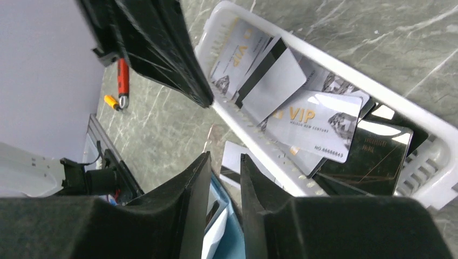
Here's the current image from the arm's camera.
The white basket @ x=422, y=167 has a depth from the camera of 6.8 inches.
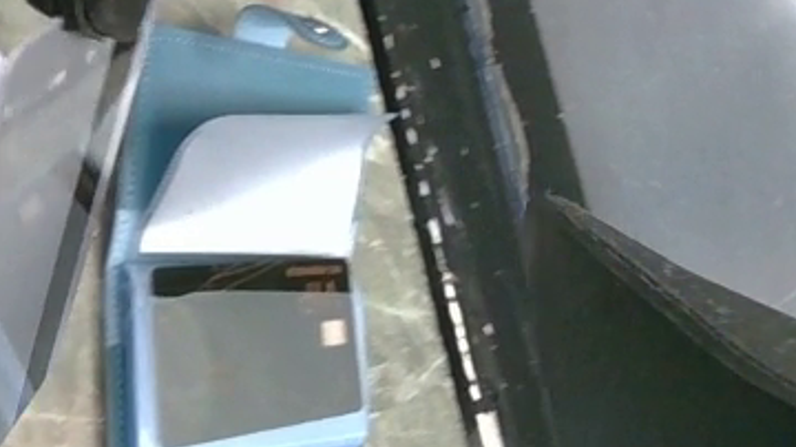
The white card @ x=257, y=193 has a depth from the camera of 12.6 inches.
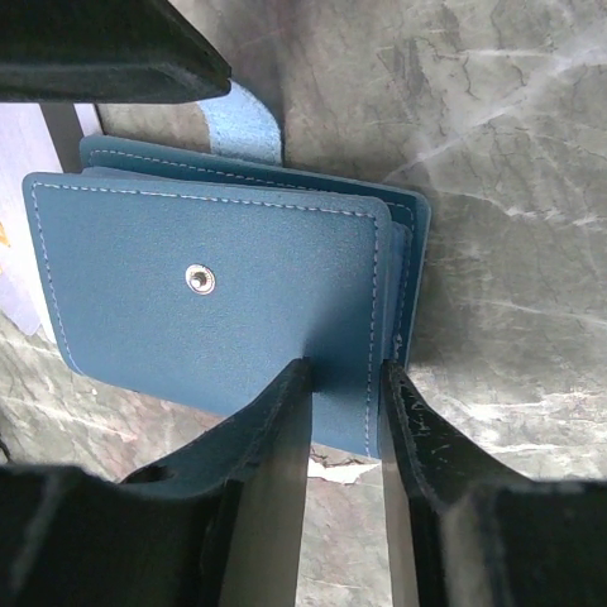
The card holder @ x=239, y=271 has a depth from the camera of 5.6 inches.
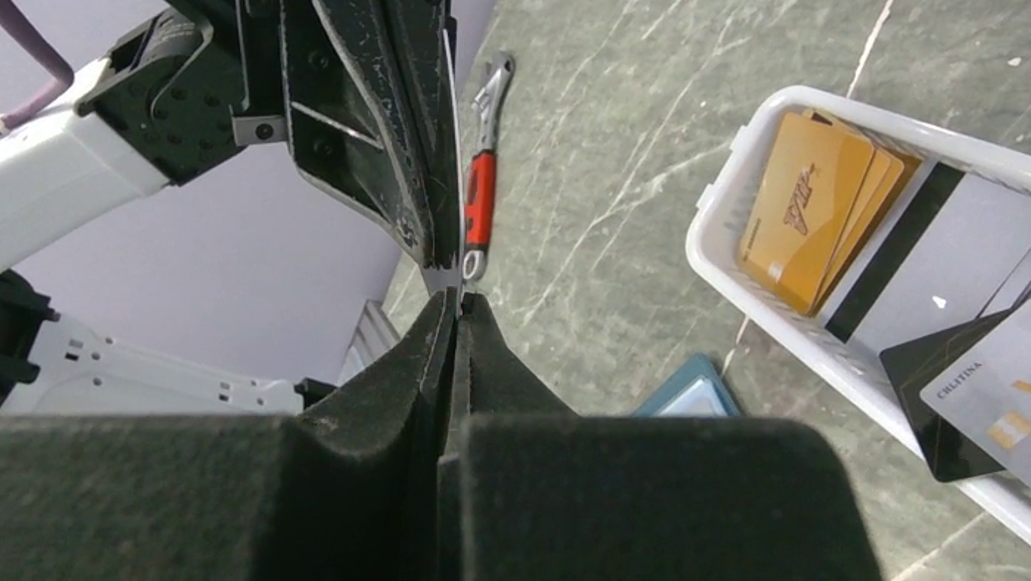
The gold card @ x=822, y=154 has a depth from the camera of 11.6 inches.
